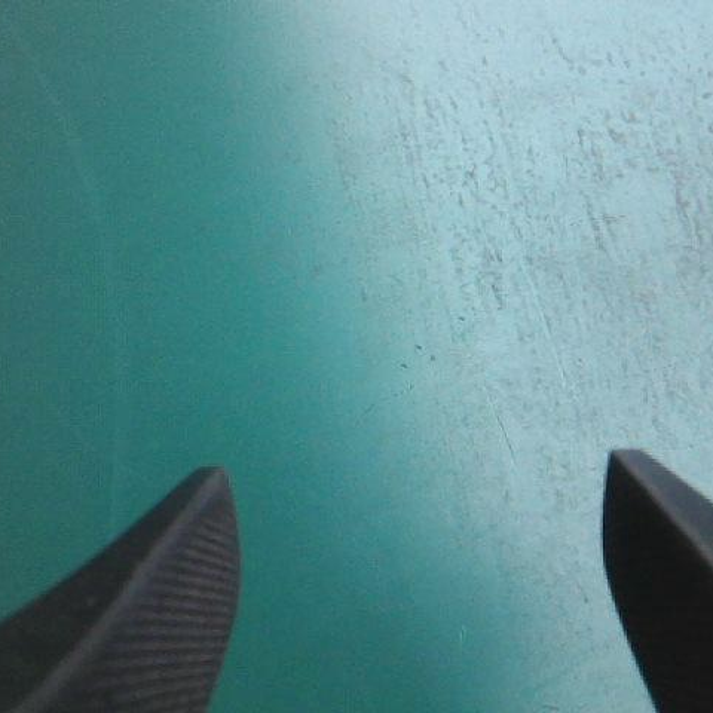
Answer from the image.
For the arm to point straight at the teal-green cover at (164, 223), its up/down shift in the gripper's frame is 33 mm down.
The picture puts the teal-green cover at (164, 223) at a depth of 454 mm.
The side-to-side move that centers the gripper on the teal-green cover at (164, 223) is 149 mm to the left.
